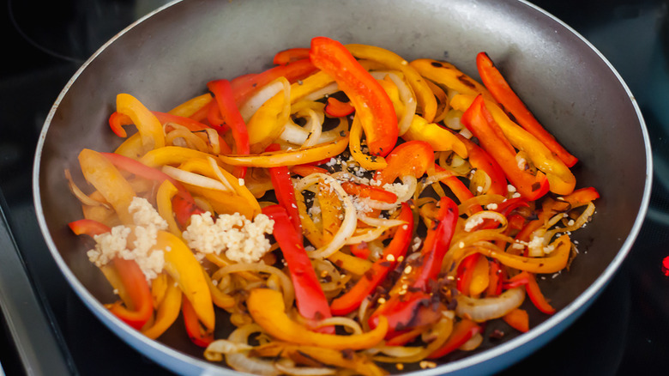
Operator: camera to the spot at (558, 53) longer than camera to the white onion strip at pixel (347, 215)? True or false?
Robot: True.
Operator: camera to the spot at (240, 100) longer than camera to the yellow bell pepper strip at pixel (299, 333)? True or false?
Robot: True.
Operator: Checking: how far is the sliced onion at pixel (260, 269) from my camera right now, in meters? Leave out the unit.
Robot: 0.358
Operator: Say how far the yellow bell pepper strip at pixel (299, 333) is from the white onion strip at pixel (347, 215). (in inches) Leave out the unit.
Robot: 2.7
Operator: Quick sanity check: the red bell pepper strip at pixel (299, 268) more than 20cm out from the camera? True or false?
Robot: True.
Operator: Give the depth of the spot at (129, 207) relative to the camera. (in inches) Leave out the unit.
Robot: 14.4
